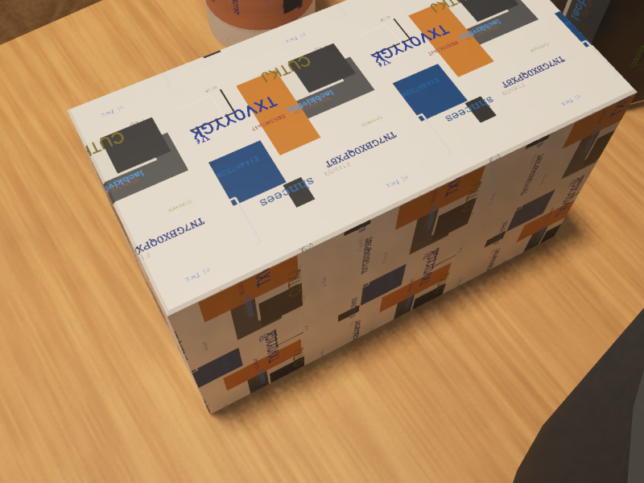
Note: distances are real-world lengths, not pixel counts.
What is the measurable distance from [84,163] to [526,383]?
0.177m

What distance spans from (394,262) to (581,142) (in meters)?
0.062

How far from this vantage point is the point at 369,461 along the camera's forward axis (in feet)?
0.761

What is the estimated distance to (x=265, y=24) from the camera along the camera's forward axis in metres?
0.294

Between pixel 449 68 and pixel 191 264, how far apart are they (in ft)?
0.287

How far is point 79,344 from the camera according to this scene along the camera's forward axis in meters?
0.249

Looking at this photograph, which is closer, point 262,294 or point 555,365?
point 262,294

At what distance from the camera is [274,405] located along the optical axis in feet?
0.788

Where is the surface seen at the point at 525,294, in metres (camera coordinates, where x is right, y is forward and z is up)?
(0.070, 0.260, -0.018)

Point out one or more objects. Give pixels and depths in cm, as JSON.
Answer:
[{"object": "box", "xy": [346, 171], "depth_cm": 18.7}]

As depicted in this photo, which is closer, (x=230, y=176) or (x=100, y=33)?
(x=230, y=176)

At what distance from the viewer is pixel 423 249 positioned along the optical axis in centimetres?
21.5

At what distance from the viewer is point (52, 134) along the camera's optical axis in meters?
0.290

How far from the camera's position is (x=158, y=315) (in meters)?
0.254

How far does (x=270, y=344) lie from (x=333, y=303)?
22 millimetres

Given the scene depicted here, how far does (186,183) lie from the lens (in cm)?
18.4

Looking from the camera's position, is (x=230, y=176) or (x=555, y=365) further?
(x=555, y=365)

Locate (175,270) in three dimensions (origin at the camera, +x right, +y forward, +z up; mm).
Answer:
(-33, 173, -7)
